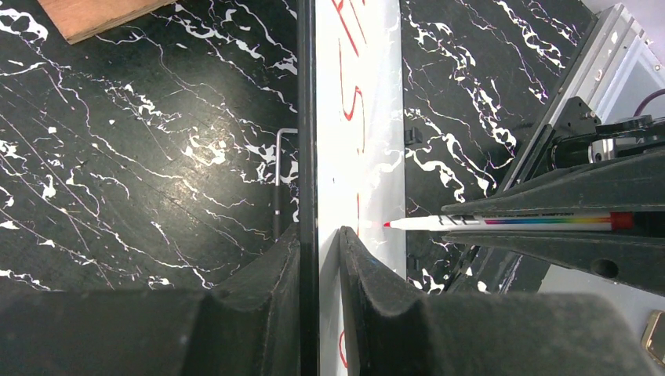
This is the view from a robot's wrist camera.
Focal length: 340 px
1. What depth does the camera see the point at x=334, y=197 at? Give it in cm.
13.9 centimetres
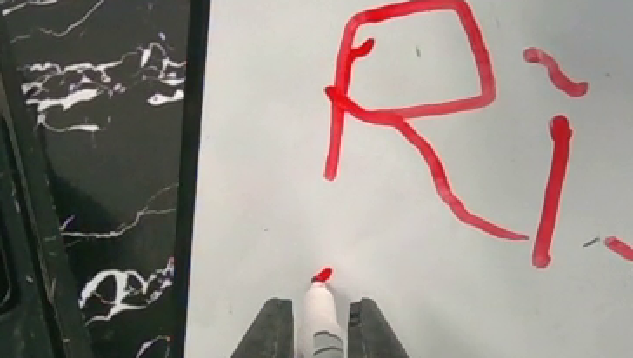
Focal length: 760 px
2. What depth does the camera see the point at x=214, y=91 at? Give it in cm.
18.6 centimetres
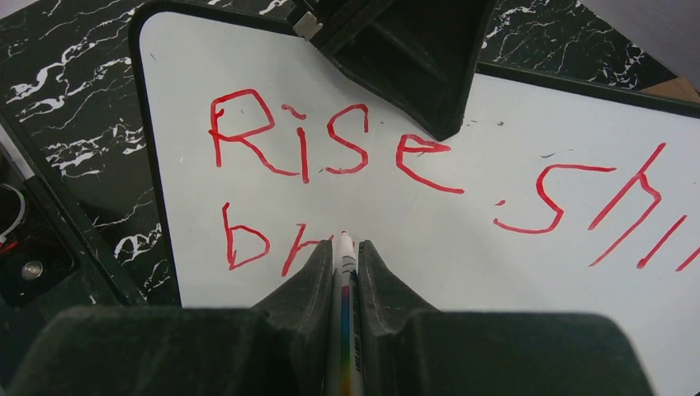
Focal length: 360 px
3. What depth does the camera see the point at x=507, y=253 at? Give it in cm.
22.4 centimetres
